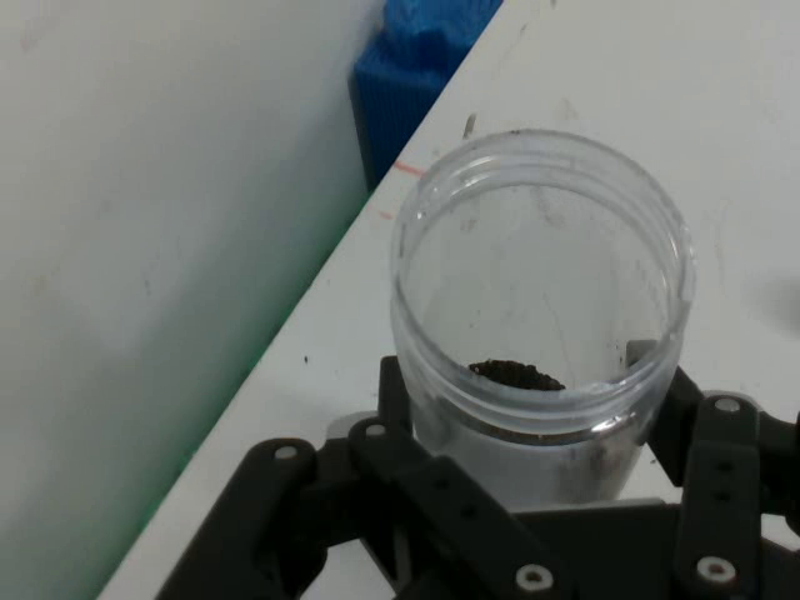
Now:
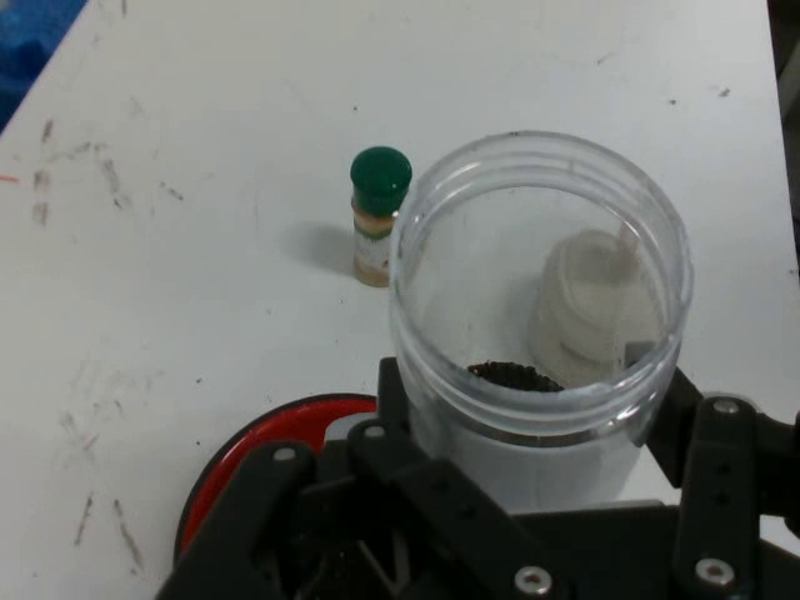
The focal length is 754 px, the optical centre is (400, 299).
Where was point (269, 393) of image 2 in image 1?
hidden
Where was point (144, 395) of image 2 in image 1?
hidden
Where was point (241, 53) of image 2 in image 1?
[690, 59]
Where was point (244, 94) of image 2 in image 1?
[696, 107]
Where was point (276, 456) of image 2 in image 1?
on the gripper
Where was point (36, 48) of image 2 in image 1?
[439, 37]
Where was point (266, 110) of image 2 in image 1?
[725, 128]
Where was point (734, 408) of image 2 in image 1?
on the gripper
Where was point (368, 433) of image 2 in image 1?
on the gripper
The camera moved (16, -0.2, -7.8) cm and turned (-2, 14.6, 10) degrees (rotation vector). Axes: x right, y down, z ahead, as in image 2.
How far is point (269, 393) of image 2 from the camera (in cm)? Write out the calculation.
Match in image 1: hidden, so can't triangulate
Estimated depth ≈ 46.6 cm
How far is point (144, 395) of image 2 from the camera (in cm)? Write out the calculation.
Match in image 1: hidden, so can't triangulate
Estimated depth ≈ 46.2 cm
